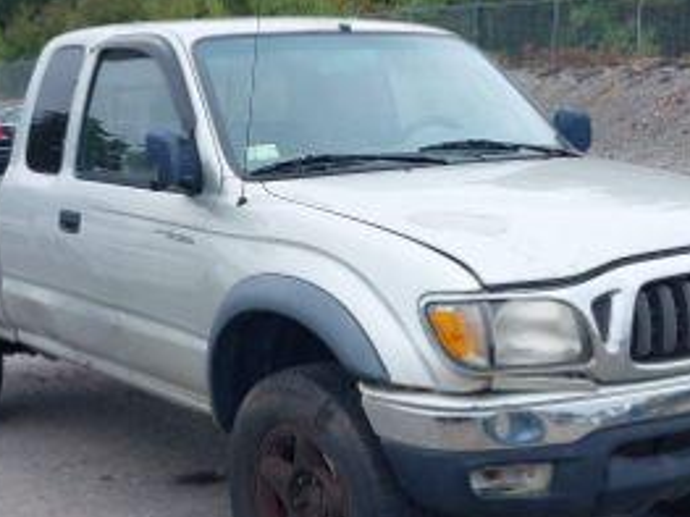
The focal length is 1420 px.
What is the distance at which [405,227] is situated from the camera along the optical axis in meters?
4.39

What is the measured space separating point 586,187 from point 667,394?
100 centimetres

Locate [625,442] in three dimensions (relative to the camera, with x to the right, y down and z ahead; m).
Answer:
(0.80, 0.53, 4.08)

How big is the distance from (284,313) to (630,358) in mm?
1111

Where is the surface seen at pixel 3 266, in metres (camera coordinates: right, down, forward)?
(-1.60, 0.04, 6.67)

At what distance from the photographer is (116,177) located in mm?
5793

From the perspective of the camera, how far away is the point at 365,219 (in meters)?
4.51

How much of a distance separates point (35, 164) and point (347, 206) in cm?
230

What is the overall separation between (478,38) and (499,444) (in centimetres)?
3342

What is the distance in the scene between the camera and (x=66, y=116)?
6.28 metres

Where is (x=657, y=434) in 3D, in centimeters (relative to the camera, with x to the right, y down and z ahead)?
(90, 51, 413)

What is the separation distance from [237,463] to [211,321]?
1.82ft

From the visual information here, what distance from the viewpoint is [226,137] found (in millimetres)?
5267

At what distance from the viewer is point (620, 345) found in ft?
13.5

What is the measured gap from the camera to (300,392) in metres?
4.52

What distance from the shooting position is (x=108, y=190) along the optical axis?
19.0ft

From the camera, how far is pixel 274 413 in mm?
4601
